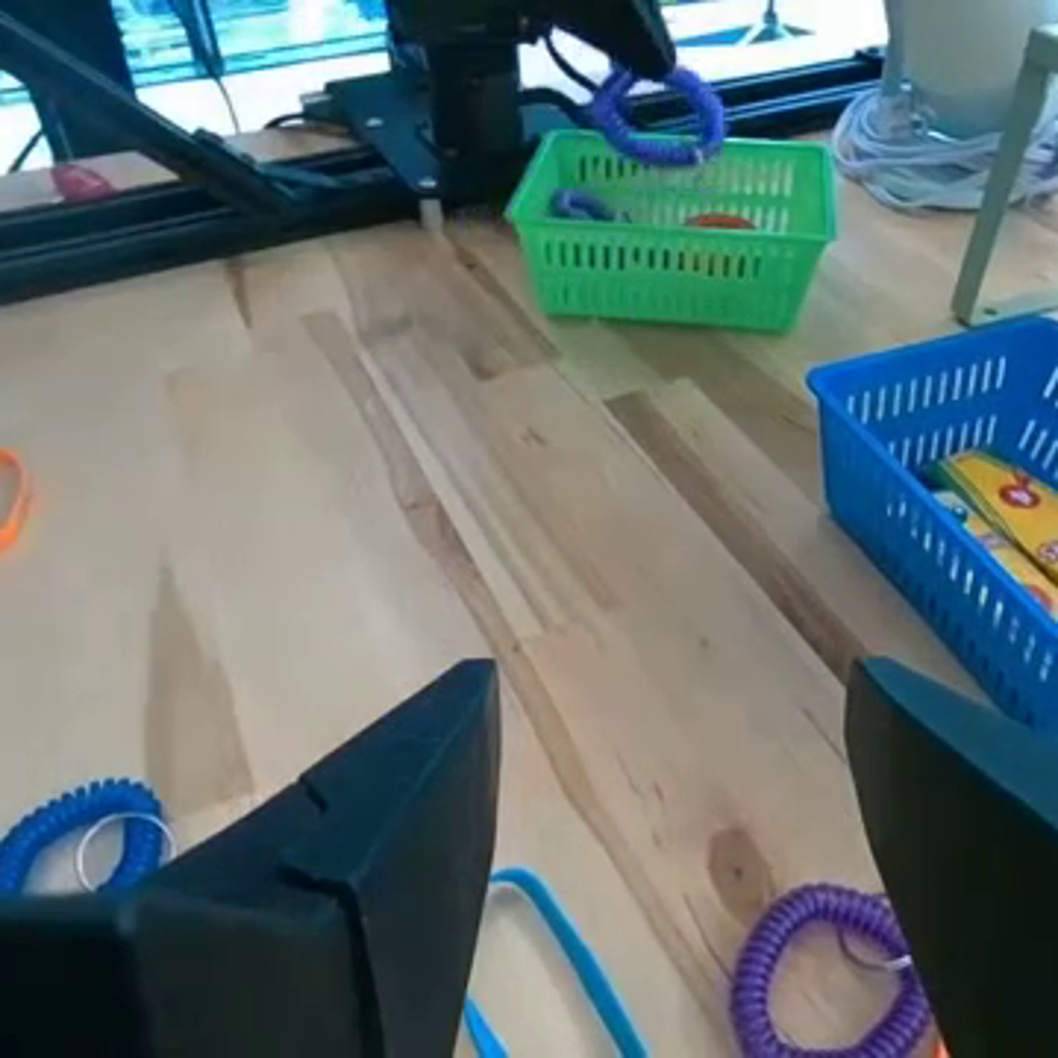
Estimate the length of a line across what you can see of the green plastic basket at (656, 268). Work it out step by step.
Physical size ≈ 14.8 cm
Opposite edges: (512, 221), (832, 239)
Size in the image = √((832 - 512)² + (239 - 221)²) = 321 px
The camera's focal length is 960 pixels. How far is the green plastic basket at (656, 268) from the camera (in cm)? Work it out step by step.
Depth = focal length × physical size / size in the image = 960 × 14.8 / 321 = 44.3 cm
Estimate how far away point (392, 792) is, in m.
0.07
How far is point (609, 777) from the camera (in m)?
0.29
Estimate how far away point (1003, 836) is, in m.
0.07
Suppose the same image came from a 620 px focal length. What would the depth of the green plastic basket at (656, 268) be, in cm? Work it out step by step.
Depth = focal length × physical size / size in the image = 620 × 14.8 / 321 = 28.6 cm
